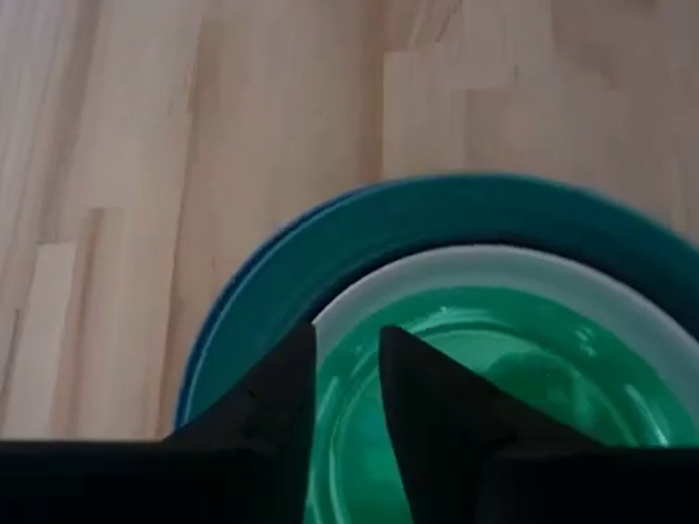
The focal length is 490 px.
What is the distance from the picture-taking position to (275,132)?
31.2 cm

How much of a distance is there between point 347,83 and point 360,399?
18.9 centimetres

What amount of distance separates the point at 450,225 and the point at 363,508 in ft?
0.438

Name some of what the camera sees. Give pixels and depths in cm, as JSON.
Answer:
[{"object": "top green plate", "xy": [349, 441], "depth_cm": 22.6}, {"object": "white plate", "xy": [485, 269], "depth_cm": 21.7}]

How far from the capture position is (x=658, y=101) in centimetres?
24.5

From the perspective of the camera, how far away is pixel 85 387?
315 mm

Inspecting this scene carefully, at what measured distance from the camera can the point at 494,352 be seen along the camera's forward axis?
0.218 m

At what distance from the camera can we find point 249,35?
33.9 cm

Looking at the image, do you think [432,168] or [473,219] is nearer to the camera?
[473,219]

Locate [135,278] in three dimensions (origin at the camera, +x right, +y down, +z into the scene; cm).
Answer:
(-14.6, 1.1, 32.2)

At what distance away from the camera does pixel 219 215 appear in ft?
1.023

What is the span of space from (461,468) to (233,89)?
31.8 cm

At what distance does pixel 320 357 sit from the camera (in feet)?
0.759

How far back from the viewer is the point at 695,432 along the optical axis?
183mm

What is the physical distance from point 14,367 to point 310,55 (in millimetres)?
309

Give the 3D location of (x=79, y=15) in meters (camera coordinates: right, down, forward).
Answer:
(-0.239, -0.218, 0.413)

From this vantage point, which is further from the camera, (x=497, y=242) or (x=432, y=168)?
(x=432, y=168)

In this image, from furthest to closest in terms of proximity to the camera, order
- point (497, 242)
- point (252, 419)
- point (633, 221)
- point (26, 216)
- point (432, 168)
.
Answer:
point (26, 216) → point (432, 168) → point (497, 242) → point (633, 221) → point (252, 419)
